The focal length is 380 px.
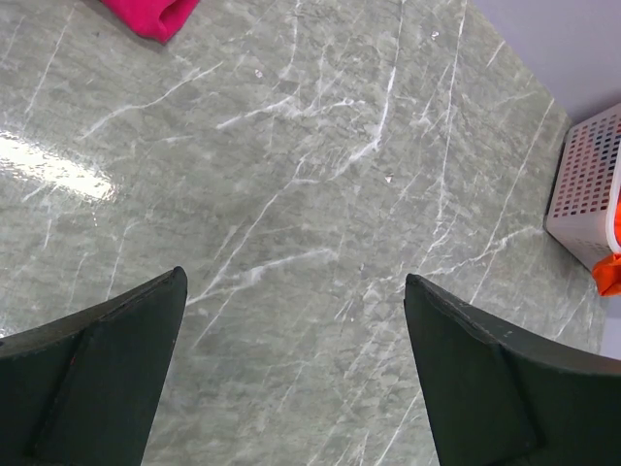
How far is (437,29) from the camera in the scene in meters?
0.466

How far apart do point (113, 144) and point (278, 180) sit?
0.139 meters

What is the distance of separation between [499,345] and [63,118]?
0.301 m

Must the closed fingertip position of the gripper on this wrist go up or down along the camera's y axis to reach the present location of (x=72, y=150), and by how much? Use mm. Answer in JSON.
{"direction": "up", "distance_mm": 78}

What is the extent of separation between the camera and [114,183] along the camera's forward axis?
0.281 metres

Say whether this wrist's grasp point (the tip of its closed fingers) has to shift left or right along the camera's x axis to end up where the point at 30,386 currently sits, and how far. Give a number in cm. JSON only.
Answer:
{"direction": "left", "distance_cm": 4.4}

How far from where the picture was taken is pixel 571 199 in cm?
56.0

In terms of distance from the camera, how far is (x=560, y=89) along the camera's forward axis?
0.598 meters

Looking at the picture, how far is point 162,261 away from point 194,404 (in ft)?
0.399

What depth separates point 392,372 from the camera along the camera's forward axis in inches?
16.81

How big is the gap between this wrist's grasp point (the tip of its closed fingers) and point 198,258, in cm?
18.5

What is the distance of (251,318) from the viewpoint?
339 millimetres

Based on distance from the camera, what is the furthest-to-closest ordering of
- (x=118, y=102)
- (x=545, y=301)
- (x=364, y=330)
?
1. (x=545, y=301)
2. (x=364, y=330)
3. (x=118, y=102)

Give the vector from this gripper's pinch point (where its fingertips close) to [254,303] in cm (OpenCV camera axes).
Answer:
(-4.3, 4.3, 19.1)

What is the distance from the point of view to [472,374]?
0.287ft

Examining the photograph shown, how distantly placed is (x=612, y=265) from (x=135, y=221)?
58.6 centimetres

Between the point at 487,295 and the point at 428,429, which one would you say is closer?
the point at 428,429

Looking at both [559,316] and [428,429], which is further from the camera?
[559,316]

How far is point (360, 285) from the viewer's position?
1.321 feet

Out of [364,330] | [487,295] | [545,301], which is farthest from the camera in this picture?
[545,301]

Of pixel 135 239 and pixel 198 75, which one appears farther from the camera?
pixel 198 75

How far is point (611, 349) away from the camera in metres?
0.714

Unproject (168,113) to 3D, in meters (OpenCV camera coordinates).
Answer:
(-0.112, -0.098, 0.301)

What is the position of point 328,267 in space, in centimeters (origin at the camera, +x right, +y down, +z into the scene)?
(1.9, 3.2, 38.2)

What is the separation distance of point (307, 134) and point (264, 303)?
16.6cm

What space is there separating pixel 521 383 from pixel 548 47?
0.629 m

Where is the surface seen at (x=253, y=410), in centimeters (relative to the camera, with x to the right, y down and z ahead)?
(-5.0, 15.7, 33.9)
